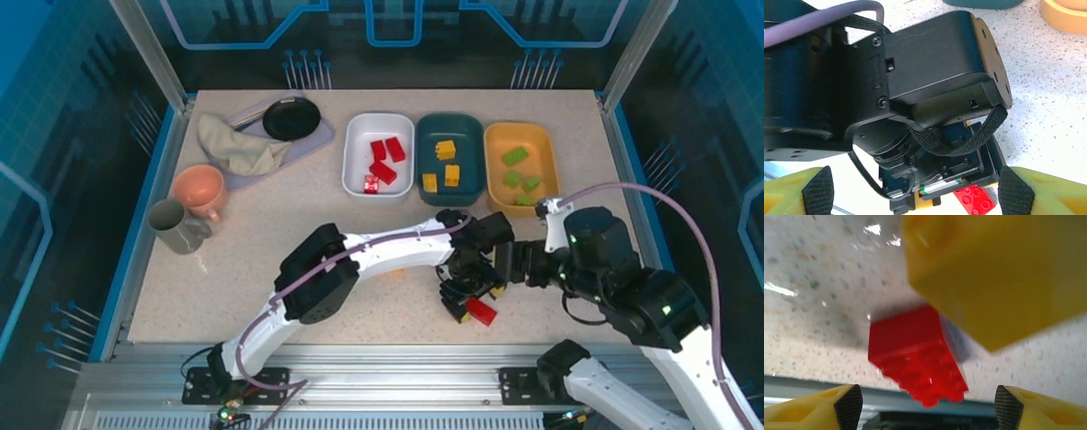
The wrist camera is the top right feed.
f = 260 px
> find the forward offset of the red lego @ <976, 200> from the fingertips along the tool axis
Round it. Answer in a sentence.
The red lego @ <976, 200> is 0.14m ahead.
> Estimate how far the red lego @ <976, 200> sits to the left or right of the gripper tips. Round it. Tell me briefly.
About 0.07m to the right.
